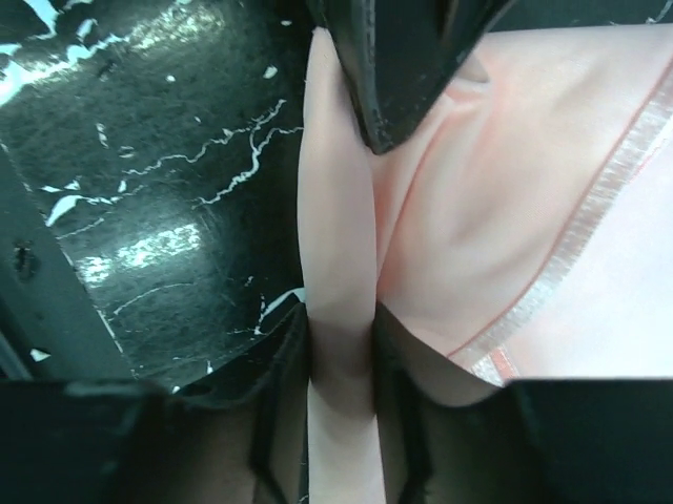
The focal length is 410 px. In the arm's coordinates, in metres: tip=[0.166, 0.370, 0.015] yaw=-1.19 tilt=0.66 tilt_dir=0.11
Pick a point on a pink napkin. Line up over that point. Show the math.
Pink napkin: pixel (503, 231)
Going straight down, the gripper lands at: (335, 310)
Error right in the picture: about 0.058 m
Error up in the picture: about 0.027 m
Picture right, in the arm's axes = (cos(yaw), sin(yaw)) = (cos(-1.19), sin(-1.19)) = (0.372, -0.928)
Picture up, in the arm's axes = (-sin(yaw), cos(yaw)) = (0.928, 0.372)
Move = error right * picture right + error up * picture up = 0.058 * (0.372, -0.928) + 0.027 * (0.928, 0.372) = (0.047, -0.044) m
New position = tip + move = (0.166, 0.370) + (0.047, -0.044) = (0.213, 0.326) m
Length of the move = sqrt(0.047^2 + (-0.044)^2) = 0.064 m
Already lined up (within 0.02 m)? 0.064 >= 0.02, so no
